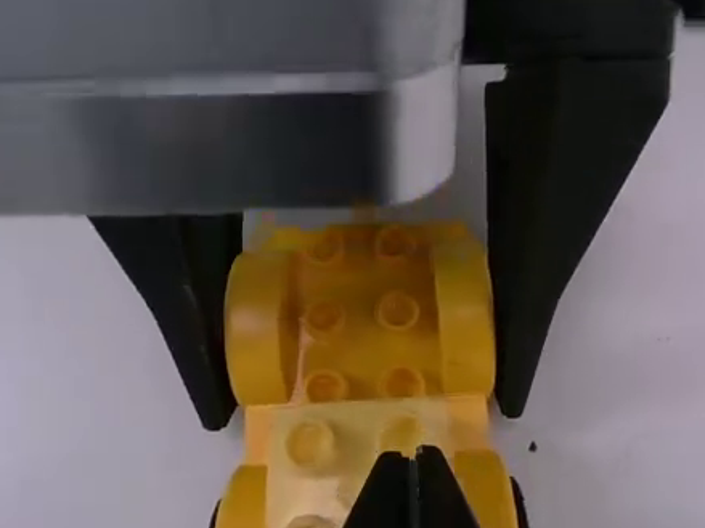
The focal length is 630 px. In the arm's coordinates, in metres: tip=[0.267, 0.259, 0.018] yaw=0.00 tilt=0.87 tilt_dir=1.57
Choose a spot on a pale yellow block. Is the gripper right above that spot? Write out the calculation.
Pale yellow block: pixel (357, 458)
Where the gripper would land: (409, 503)
Gap right in the picture ≈ -0.010 m
Gap up in the picture ≈ 0.007 m
Picture right, in the arm's axes = (cos(yaw), sin(yaw)) = (cos(0.00), sin(0.00)) = (1.000, 0.000)
Picture up, in the arm's axes = (-sin(yaw), cos(yaw)) = (0.000, 1.000)
Move = gap right × picture right + gap up × picture up = -0.010 × (1.000, 0.000) + 0.007 × (0.000, 1.000) = (-0.010, 0.007) m
Goal = tip + move = (0.267, 0.259) + (-0.010, 0.007) = (0.257, 0.266) m
Length of the move = √((-0.010)² + 0.007²) = 0.012 m
Lined up (within 0.02 m)? 0.012 < 0.02, so yes
